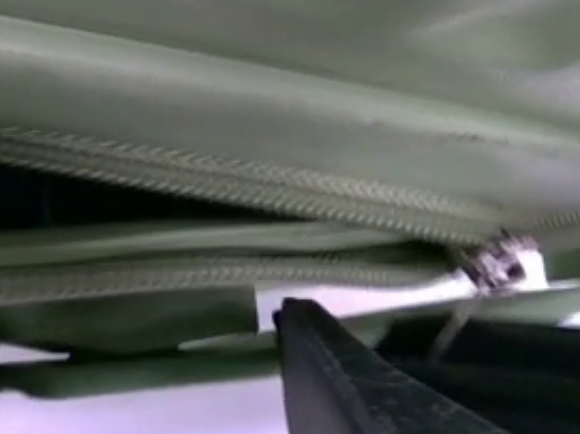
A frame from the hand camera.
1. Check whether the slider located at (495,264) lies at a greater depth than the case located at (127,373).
Yes
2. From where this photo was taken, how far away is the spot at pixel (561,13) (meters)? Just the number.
0.125
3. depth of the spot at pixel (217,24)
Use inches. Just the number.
4.4
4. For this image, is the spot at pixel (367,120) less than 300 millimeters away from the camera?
Yes
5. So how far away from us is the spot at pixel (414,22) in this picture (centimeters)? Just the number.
12.0
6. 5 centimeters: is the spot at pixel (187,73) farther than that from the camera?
Yes
